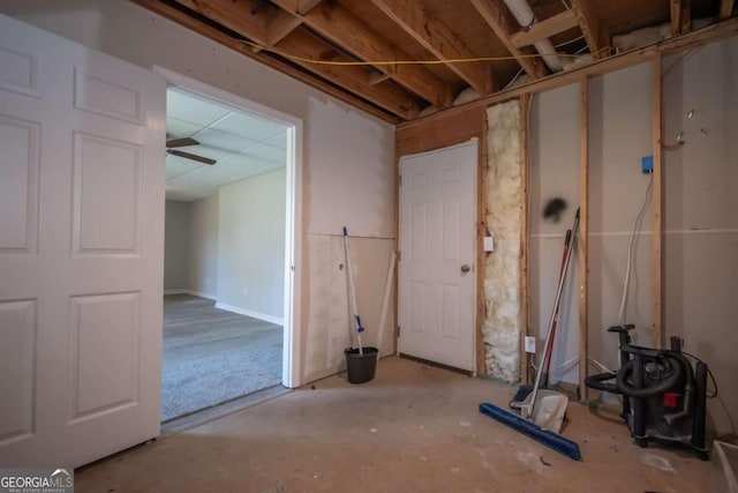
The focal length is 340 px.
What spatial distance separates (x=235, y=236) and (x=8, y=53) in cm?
483

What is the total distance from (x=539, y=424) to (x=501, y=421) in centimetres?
22

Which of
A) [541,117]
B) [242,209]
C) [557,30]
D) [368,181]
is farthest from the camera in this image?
[242,209]

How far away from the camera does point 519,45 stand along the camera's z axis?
2254 millimetres

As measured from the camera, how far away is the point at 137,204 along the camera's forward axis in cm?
183

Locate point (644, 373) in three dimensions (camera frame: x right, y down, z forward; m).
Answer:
(1.54, 0.71, 1.88)

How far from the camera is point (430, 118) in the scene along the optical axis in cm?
332

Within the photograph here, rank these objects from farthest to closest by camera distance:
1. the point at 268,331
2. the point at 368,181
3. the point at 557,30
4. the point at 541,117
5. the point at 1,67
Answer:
the point at 268,331, the point at 368,181, the point at 541,117, the point at 557,30, the point at 1,67

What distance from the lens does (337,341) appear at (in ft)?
9.80

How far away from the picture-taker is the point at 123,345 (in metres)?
1.79

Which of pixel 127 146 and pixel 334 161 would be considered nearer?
pixel 127 146

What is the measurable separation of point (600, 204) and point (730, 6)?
1.23 metres

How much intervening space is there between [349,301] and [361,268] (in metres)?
0.34

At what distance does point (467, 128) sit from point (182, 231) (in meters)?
7.67

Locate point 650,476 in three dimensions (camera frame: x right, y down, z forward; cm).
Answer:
(137, 111, 163)

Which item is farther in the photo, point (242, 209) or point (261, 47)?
point (242, 209)

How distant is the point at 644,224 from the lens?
7.37ft

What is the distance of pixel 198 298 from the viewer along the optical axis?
7.55 metres

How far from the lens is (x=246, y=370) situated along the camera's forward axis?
3.03m

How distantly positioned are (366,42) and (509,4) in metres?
0.94

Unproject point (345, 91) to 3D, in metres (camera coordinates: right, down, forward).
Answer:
(-0.21, -1.39, 3.03)

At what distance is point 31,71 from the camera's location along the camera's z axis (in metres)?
1.51

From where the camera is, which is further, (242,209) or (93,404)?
(242,209)
